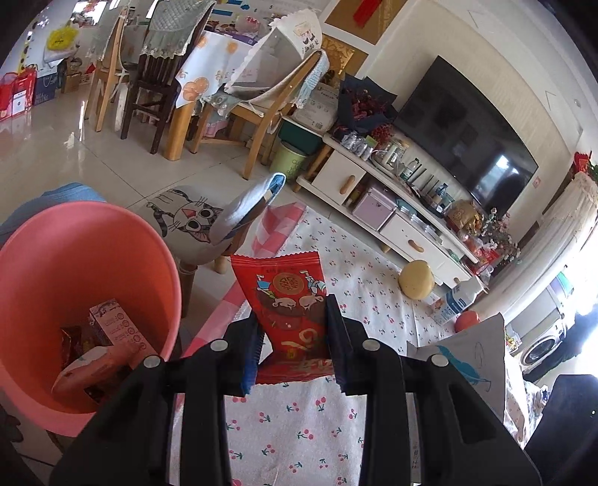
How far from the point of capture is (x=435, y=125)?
4.021 ft

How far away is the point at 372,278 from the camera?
423 mm

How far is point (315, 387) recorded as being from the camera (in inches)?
8.47

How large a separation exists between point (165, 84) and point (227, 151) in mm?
725

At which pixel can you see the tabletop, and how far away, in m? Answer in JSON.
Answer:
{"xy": [299, 423], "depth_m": 0.177}

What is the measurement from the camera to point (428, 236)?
4.605 ft

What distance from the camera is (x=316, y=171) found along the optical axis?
1.46m

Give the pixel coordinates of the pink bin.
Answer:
(93, 262)

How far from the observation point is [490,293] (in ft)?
4.62

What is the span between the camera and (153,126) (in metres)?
1.32

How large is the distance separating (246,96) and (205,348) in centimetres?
134.9

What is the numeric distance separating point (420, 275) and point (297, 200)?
1148 mm

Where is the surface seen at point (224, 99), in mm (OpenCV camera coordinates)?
(-399, -813, 1057)

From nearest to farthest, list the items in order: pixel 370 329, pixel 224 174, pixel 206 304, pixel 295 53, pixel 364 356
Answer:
pixel 364 356, pixel 370 329, pixel 206 304, pixel 295 53, pixel 224 174

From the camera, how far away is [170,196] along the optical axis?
58.3 cm

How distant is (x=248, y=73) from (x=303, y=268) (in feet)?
4.25

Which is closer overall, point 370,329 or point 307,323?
point 307,323

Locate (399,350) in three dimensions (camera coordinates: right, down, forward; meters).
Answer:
(0.169, 0.171, 0.315)

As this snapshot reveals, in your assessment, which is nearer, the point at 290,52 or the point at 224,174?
the point at 290,52
